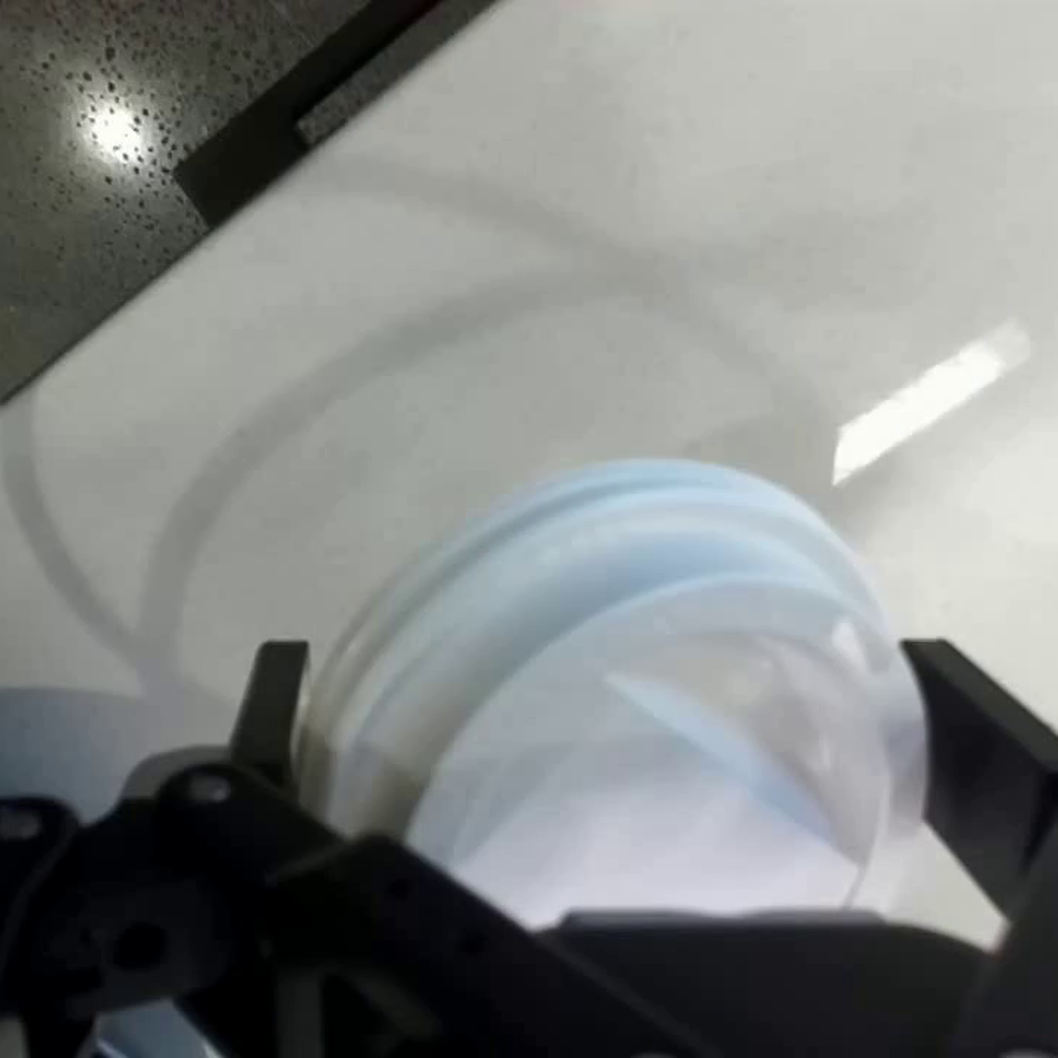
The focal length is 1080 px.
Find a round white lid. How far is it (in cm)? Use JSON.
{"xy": [609, 638], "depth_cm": 12.8}
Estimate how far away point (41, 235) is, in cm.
104.4
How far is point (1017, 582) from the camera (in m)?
0.20
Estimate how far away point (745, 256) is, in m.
0.18
